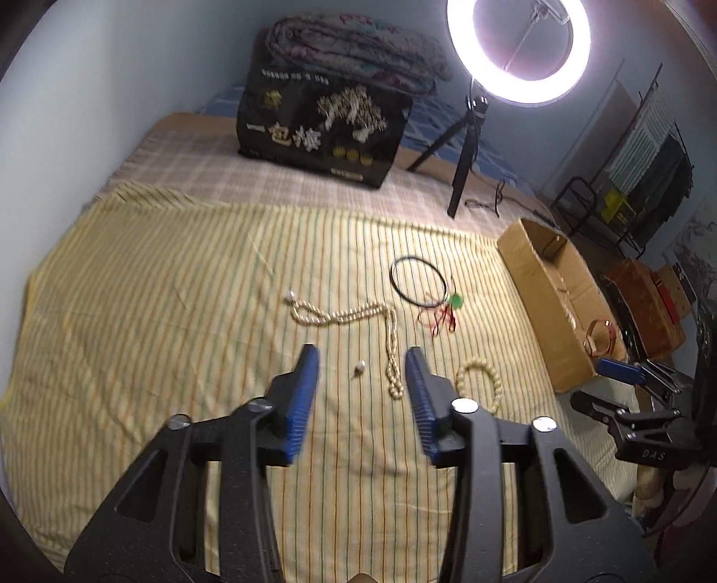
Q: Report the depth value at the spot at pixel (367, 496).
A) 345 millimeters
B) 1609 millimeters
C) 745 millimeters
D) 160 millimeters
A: D) 160 millimeters
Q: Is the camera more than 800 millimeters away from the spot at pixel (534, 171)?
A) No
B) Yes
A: B) Yes
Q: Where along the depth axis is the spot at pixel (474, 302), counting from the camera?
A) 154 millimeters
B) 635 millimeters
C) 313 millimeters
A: C) 313 millimeters
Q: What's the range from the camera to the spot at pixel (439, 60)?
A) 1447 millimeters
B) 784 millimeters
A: B) 784 millimeters
